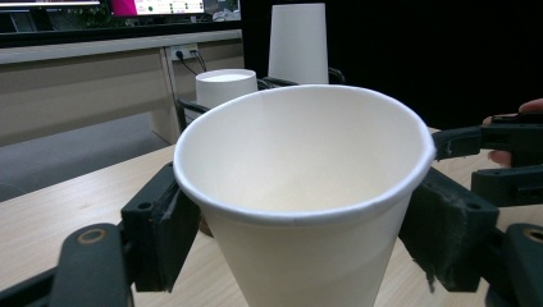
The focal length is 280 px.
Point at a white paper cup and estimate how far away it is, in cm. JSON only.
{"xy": [223, 85], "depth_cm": 22.7}
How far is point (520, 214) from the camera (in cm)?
28.2
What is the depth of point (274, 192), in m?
0.126
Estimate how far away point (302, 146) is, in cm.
12.0
